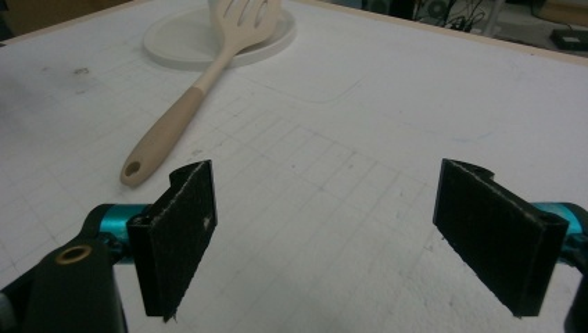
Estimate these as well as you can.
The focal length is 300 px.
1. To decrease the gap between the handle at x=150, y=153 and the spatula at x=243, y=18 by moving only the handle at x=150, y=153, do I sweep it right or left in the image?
Right.
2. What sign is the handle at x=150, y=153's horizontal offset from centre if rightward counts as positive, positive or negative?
Negative.
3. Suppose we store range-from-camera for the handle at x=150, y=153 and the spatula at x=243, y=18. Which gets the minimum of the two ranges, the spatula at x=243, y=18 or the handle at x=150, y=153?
The handle.
